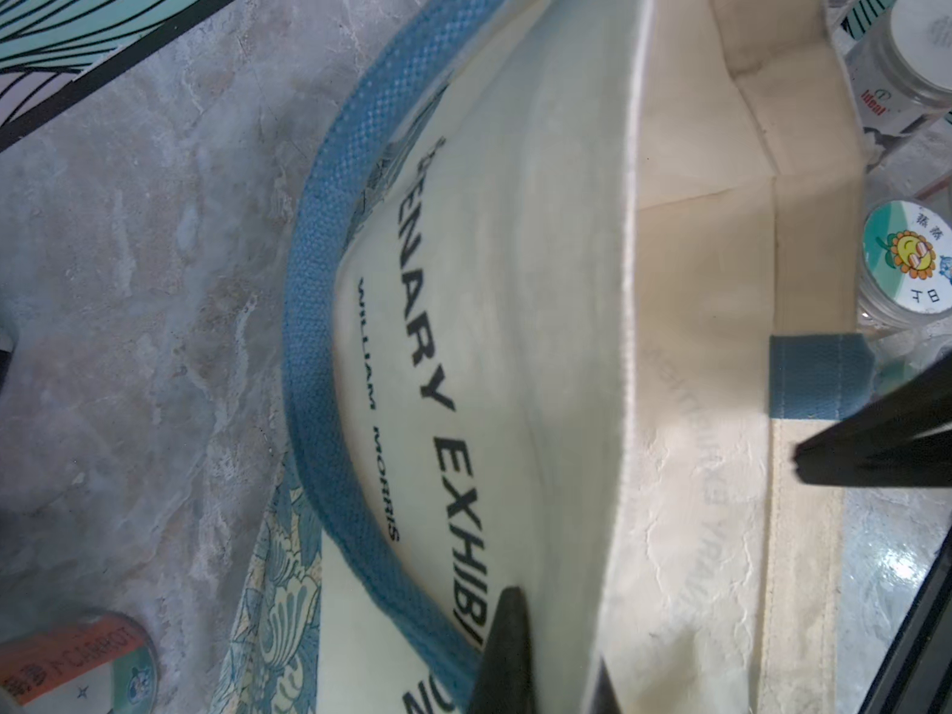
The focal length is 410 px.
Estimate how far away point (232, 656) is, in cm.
25.0
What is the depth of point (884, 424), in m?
0.125
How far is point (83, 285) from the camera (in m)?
0.280
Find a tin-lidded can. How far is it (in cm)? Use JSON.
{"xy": [914, 271], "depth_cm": 26.2}
